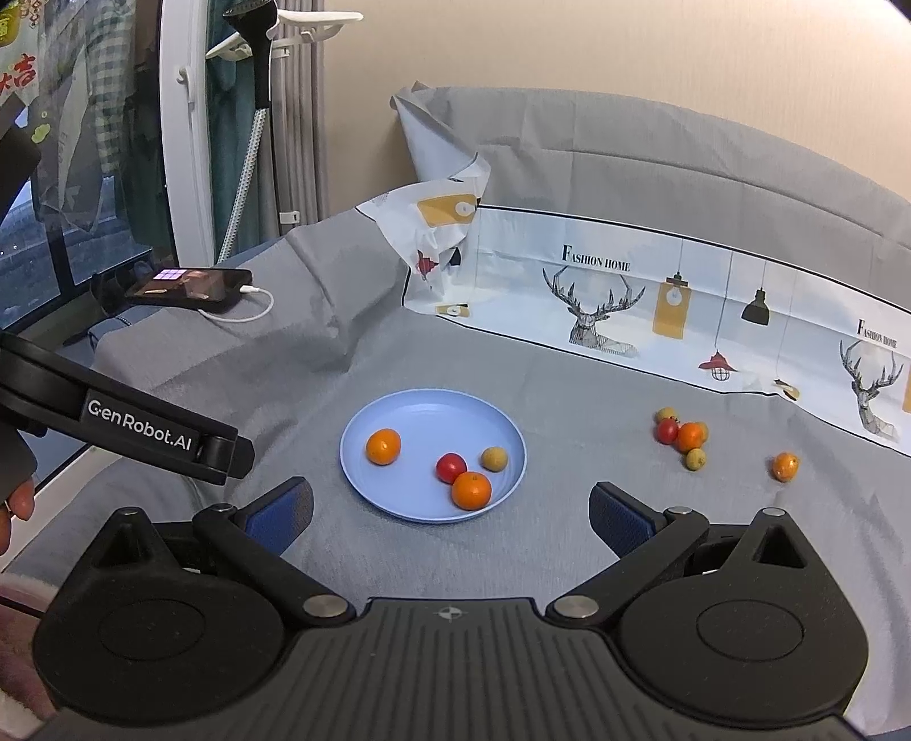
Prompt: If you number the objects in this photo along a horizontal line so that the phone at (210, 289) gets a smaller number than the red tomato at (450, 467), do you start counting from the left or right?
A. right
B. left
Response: B. left

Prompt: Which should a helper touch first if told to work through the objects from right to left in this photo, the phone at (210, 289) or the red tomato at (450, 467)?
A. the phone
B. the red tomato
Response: B. the red tomato

